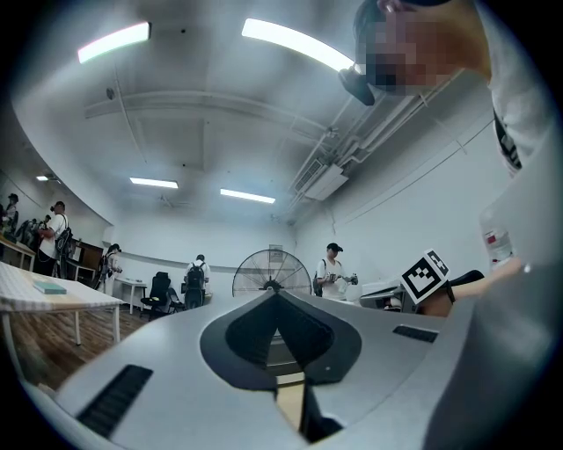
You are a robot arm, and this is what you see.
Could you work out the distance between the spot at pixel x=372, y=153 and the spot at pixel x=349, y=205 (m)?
approx. 1.17 metres
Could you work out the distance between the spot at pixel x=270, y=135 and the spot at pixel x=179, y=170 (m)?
approx. 2.35 metres
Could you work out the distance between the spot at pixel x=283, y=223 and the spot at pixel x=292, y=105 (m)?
approx. 3.65 metres
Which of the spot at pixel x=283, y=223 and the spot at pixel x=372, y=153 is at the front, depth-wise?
the spot at pixel x=372, y=153
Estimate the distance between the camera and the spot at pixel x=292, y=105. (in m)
approx. 1.71 metres
